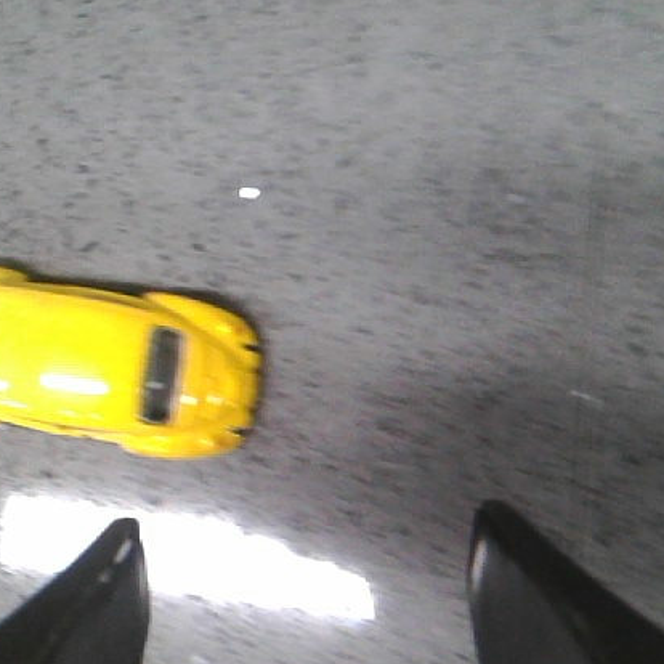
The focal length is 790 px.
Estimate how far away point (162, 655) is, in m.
0.239
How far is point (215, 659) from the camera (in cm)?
23.7
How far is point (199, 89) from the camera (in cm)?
25.3
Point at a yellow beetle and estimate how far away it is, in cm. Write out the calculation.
Location: (151, 372)
Endpoints: (66, 433), (90, 289)
Size in pixels = √((90 − 66)² + (433 − 289)²) = 146 px
Physical size ≈ 4.1 cm
Depth = focal length × physical size / size in pixels = 790 × 4.1 / 146 = 22.2 cm
